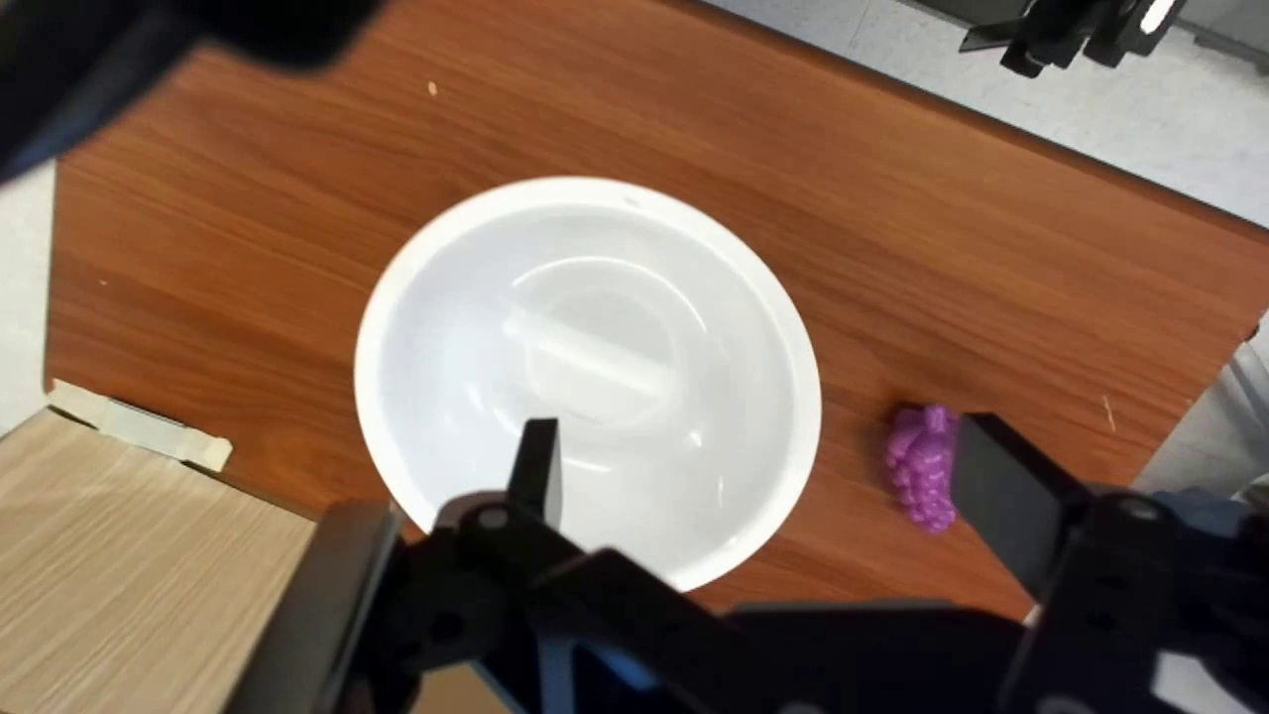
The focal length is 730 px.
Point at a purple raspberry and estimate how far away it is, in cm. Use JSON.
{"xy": [923, 467], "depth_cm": 35.8}
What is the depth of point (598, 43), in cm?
34.8
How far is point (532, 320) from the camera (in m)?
0.392
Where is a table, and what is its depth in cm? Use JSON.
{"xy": [953, 229], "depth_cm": 35.6}
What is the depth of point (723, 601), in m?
0.452
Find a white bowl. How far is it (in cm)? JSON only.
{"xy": [614, 298], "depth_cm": 38.2}
